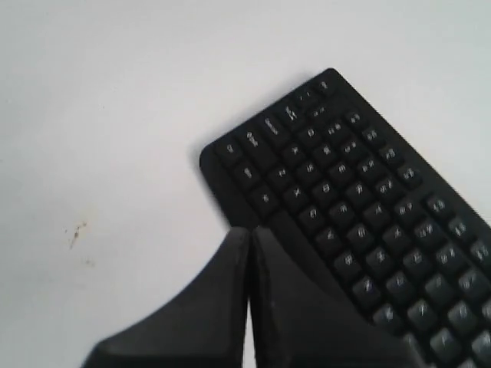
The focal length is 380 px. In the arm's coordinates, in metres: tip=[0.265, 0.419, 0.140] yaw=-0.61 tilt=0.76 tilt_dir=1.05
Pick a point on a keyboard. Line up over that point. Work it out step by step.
Keyboard: at (353, 199)
Spot straight below the gripper: (258, 304)
Gap right in the image ≈ 0.068 m
Gap up in the image ≈ 0.071 m
Image right, in the arm's axes = (cos(yaw), sin(yaw)) = (cos(-0.61), sin(-0.61)) = (0.820, -0.573)
Image up, in the arm's axes = (-sin(yaw), cos(yaw)) = (0.573, 0.820)
Move = gap right × image right + gap up × image up = 0.068 × (0.820, -0.573) + 0.071 × (0.573, 0.820) = (0.096, 0.019) m
Target = tip + move = (0.265, 0.419) + (0.096, 0.019) = (0.361, 0.438) m
Length of the move = √(0.096² + 0.019²) = 0.098 m
Lined up to begin with (within 0.02 m)? 0.098 ≥ 0.02, so no
